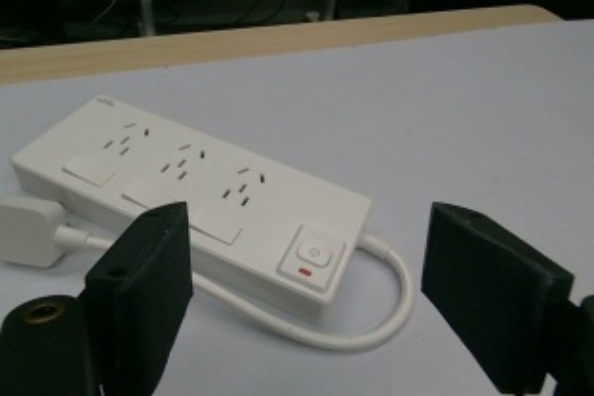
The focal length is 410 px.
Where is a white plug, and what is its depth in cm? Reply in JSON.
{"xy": [31, 235], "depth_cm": 21.7}
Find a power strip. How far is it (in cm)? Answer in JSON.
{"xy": [117, 162], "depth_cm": 25.6}
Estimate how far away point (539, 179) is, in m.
0.327
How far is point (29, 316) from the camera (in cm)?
6.9
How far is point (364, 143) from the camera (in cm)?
33.2
